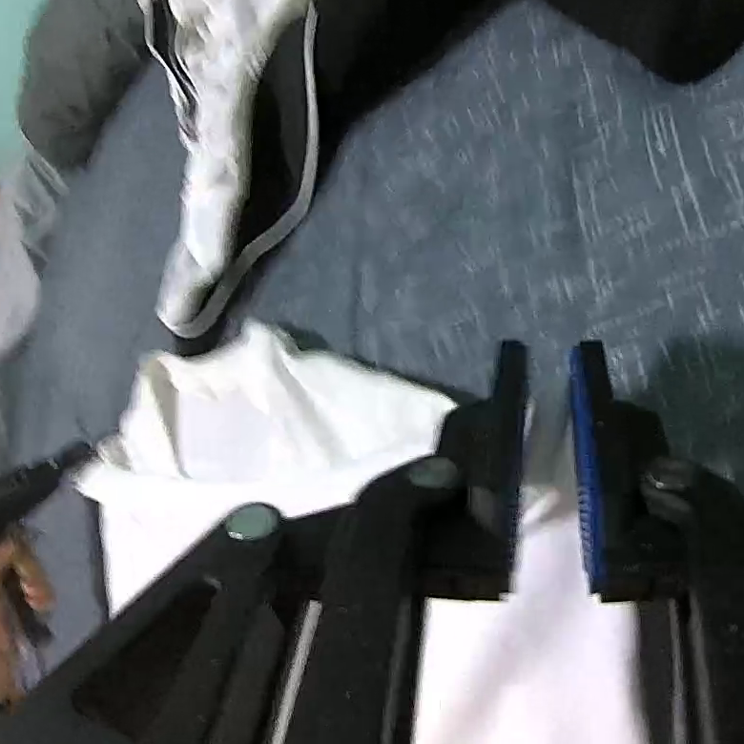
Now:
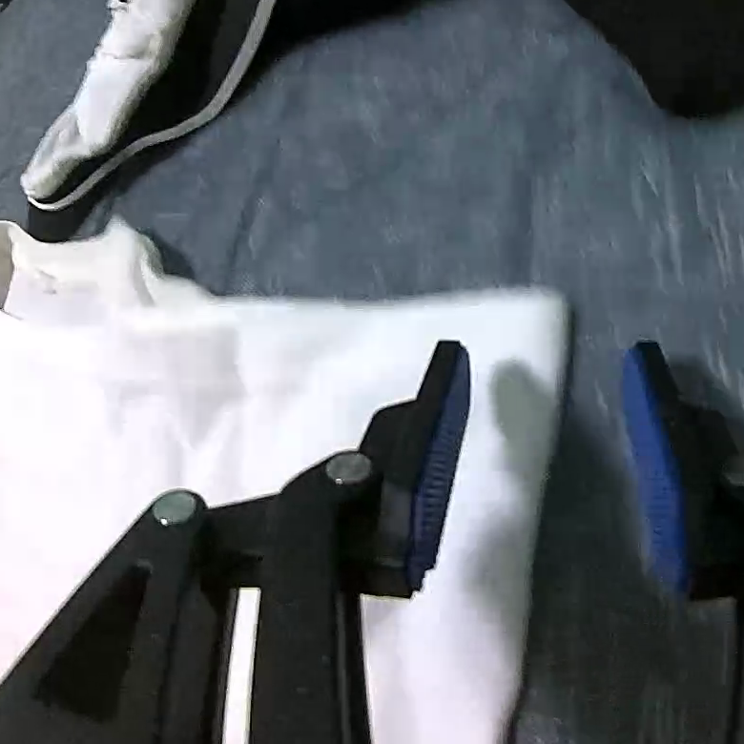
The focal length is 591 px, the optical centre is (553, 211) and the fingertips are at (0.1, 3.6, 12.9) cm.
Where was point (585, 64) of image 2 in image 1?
[587, 60]
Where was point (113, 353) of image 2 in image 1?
[273, 439]
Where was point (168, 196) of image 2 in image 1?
[287, 288]
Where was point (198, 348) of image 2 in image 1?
[343, 414]
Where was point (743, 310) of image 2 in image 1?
out of view
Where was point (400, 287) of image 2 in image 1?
[489, 307]
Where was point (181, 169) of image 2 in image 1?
[293, 262]
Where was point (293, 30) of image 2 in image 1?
[343, 115]
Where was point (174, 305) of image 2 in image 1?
[313, 381]
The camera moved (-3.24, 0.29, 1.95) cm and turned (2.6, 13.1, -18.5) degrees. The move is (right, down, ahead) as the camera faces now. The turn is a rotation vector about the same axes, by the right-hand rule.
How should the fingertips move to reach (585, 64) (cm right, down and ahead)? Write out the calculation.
Same point in image 1: (587, 60)
Lens distortion: small
Corrected for the turn = (587, 60) rotated by (-2.6, -13.1, 18.5) degrees = (496, 84)
Disparity in x = 496 - 585 = -89 px
Pixels from centre = 496 - 553 = -57 px
Depth = (focal length * move right - pixels from centre * move ahead) / disparity = (591 * (-3.24) - (-57) * 1.95) / (-89) = (-1914.84 - (-111.15)) / (-89) = -1803.69 / (-89) = 20.3 cm
Right of the camera = (x - centre x) * depth / focal length = (585 - 553) * 20.3 / 591 = 1.1 cm
Down from the camera = (y - centre y) * depth / focal length = (64 - 211) * 20.3 / 591 = -5.0 cm
From the fingertips = (right, down, depth) - fingertips = (1.1, -5.0, 20.3) - (0.1, 3.6, 12.9) = (1.0, -8.6, 7.4) cm
Would the fingertips close on that exact spot? no
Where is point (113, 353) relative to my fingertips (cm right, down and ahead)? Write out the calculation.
Same point in image 1: (273, 439)
Lens distortion: too large to triangulate
Depth by eye ≈ 18.0 cm
Right of the camera ≈ -17.4 cm
Down from the camera ≈ 5.6 cm
From the fingertips = (right, down, depth) - fingertips = (-17.4, 5.6, 18.0) - (0.1, 3.6, 12.9) = (-17.5, 2.0, 5.1) cm
Would the fingertips close on that exact spot? no
